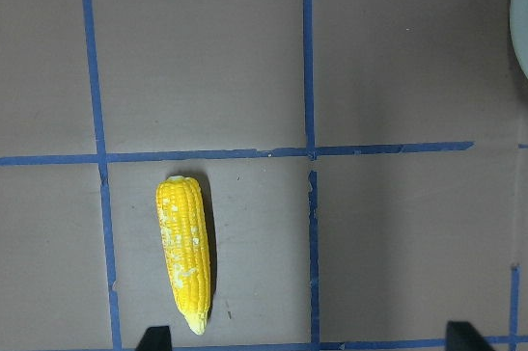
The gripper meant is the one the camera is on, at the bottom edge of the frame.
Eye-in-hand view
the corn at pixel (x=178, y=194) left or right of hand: Left
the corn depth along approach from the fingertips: 0.316 m
